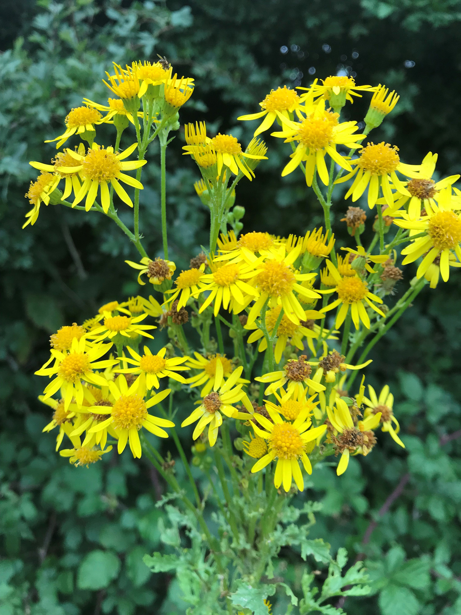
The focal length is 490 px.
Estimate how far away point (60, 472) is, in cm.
27.4
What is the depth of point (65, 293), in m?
0.31
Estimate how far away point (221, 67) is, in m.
0.29
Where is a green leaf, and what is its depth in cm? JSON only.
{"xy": [98, 570], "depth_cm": 25.3}
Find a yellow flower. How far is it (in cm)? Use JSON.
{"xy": [319, 142], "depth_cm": 12.1}
